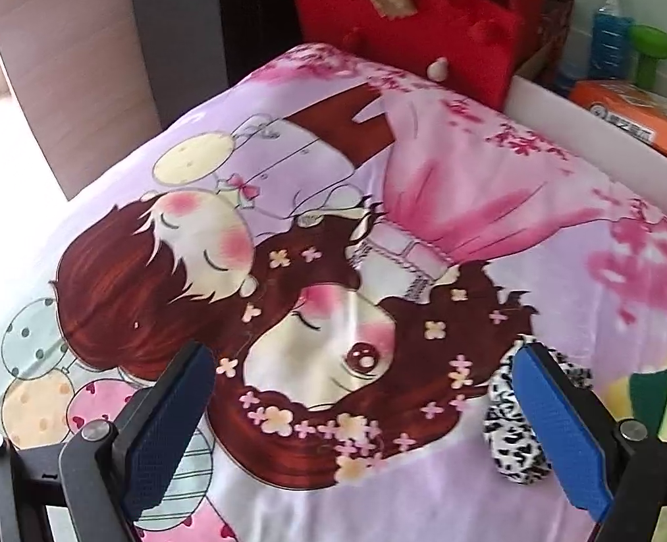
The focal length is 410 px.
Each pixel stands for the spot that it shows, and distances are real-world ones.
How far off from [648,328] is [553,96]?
0.257 metres

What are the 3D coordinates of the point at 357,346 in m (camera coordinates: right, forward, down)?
(0.014, 0.235, 0.044)

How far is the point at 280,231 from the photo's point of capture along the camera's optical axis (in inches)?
10.79

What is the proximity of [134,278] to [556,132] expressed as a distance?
421mm

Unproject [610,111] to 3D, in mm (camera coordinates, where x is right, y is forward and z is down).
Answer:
(319, 362, -180)

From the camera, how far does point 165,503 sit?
0.592 feet

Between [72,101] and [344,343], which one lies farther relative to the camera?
[72,101]

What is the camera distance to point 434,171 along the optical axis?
1.047 feet

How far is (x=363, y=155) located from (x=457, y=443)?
22.8 centimetres

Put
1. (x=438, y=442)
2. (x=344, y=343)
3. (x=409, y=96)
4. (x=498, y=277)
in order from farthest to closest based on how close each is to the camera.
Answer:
(x=409, y=96) → (x=498, y=277) → (x=344, y=343) → (x=438, y=442)

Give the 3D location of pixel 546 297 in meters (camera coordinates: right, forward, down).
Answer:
(0.147, 0.254, 0.021)

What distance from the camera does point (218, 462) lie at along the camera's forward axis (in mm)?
197

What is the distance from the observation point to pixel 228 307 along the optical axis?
24.9 cm

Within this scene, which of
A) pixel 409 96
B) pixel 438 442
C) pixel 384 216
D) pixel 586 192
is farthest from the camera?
pixel 409 96

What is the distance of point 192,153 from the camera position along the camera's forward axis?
0.992 feet

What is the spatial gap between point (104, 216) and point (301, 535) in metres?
0.255

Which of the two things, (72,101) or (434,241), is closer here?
(434,241)

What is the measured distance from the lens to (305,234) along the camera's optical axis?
275 millimetres

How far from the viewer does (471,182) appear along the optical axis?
1.032 feet

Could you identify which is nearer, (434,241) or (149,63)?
(434,241)

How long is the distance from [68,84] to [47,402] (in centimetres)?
72.2

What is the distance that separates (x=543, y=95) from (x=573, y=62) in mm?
297

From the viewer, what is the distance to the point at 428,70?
43.1cm
